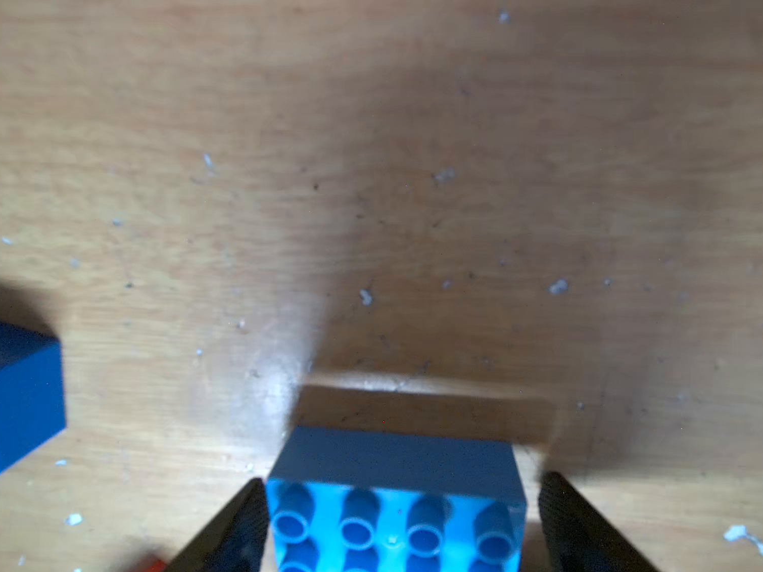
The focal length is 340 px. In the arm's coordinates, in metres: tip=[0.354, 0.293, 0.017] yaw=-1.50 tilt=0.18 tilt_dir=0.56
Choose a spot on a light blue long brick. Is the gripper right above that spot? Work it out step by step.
Light blue long brick: at (398, 536)
Going straight down, the gripper lands at: (397, 495)
Error right in the picture: about 0.002 m
Error up in the picture: about -0.001 m
Picture right, in the arm's axes = (cos(yaw), sin(yaw)) = (cos(-1.50), sin(-1.50)) = (0.071, -0.997)
Picture up, in the arm's axes = (-sin(yaw), cos(yaw)) = (0.997, 0.071)
Move = error right * picture right + error up * picture up = 0.002 * (0.071, -0.997) + (-0.001) * (0.997, 0.071) = (-0.001, -0.002) m
Target = tip + move = (0.354, 0.293) + (-0.001, -0.002) = (0.353, 0.291) m
Distance to move = sqrt((-0.001)^2 + (-0.002)^2) = 0.002 m
Lined up (within 0.02 m)? 0.002 < 0.02, so yes
